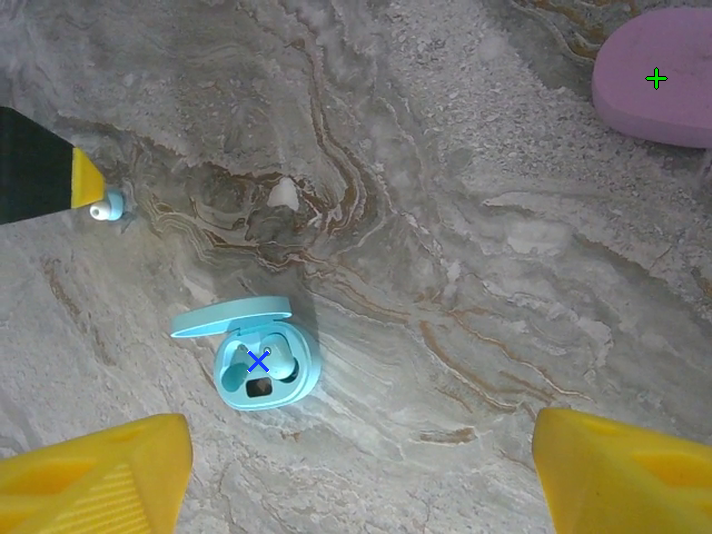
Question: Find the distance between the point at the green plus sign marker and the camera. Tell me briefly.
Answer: Around 5.8 inches.

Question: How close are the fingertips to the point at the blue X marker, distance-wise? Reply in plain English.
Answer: About 5.1 inches from the point at the blue X marker.

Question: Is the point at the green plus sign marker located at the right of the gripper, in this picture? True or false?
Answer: True.

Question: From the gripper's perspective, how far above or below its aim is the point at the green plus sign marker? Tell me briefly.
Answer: Roughly 2.7 inches up.

